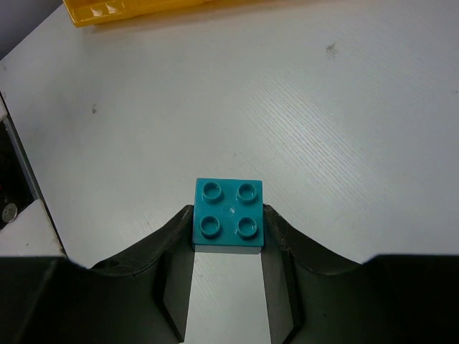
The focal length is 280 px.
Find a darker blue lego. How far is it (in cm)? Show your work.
Position in the image: (228, 204)
Endpoints: (227, 252), (229, 179)
Size in pixels = √((229 − 227)² + (252 − 179)²) = 73 px
True size ≈ 3.3 cm
Depth = focal length × true size ÷ size in pixels = 280 × 3.3 ÷ 73 = 12.7 cm
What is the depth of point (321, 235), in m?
0.29
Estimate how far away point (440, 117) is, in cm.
28.7
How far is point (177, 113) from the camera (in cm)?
39.0
